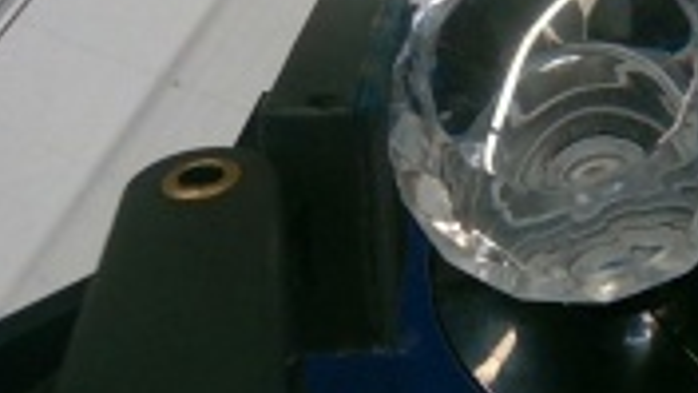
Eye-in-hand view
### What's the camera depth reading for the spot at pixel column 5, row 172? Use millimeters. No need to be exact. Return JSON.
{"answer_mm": 170}

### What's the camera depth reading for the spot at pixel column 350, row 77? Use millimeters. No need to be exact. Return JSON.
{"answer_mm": 86}

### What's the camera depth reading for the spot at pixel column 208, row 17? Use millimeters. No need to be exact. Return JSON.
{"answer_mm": 206}

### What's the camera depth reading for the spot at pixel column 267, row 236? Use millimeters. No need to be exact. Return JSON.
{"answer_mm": 74}

